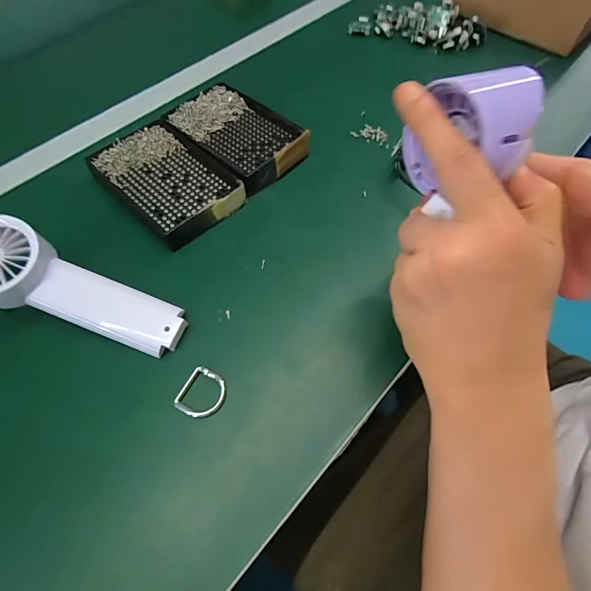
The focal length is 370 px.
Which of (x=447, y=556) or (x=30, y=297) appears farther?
(x=30, y=297)

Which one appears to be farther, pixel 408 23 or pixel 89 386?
pixel 408 23

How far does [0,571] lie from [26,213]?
0.280 metres

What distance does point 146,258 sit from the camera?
31.7cm

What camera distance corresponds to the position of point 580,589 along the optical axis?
0.237 m

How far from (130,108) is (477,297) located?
1.444 ft

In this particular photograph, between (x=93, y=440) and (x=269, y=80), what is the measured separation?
486 mm

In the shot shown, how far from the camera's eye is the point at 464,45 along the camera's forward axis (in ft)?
1.629

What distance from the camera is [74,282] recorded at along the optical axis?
282mm

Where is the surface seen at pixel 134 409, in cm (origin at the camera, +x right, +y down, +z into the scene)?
(-15.8, 11.2, 36.1)

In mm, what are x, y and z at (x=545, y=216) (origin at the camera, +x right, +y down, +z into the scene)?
(134, -42, 197)

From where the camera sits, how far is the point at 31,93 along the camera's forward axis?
0.468 metres

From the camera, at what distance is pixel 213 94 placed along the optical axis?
16.13 inches

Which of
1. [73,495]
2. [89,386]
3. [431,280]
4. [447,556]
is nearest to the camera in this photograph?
[431,280]

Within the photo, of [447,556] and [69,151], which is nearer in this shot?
[447,556]

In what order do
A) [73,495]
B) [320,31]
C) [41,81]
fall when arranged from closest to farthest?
[73,495], [41,81], [320,31]

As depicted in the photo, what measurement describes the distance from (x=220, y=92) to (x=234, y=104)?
2.4 centimetres

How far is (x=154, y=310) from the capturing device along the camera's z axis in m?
0.282

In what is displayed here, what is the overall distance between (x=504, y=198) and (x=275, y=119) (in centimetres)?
29.4

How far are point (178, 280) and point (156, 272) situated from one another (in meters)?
0.020

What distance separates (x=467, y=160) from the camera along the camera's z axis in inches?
6.93

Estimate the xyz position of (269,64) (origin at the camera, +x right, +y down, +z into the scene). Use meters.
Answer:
(-0.036, -0.317, 0.505)

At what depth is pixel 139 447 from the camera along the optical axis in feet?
1.164
